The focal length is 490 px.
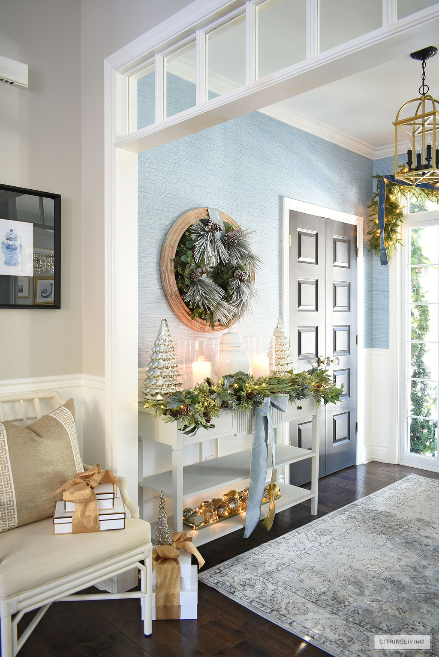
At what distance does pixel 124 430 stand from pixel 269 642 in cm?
108

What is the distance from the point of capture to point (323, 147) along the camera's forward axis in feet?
13.5

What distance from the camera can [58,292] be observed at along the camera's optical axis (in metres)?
2.41

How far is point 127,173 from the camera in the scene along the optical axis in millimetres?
2342

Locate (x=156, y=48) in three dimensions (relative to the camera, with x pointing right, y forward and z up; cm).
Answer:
(-26, 203, 116)

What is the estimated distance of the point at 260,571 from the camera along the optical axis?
2471mm

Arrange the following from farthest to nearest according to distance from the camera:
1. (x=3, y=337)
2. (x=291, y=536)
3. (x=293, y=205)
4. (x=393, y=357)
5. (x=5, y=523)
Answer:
(x=393, y=357) → (x=293, y=205) → (x=291, y=536) → (x=3, y=337) → (x=5, y=523)

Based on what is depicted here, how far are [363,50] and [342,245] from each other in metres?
3.08

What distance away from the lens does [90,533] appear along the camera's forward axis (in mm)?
1832

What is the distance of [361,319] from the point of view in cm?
461

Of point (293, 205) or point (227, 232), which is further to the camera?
point (293, 205)

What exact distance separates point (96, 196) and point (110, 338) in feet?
2.32

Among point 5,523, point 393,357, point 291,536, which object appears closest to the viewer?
point 5,523

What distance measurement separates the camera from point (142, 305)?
2.78 meters

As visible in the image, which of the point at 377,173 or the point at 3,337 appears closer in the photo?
the point at 3,337

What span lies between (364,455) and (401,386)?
0.74 meters

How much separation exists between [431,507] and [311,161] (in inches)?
110

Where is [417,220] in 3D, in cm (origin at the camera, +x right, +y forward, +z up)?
(179, 442, 97)

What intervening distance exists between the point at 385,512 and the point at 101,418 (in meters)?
2.10

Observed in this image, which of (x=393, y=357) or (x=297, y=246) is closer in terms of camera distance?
(x=297, y=246)

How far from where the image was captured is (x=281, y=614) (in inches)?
82.7

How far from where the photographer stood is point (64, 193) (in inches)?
96.4

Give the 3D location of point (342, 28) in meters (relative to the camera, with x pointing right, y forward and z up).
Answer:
(0.36, 1.42, 0.87)
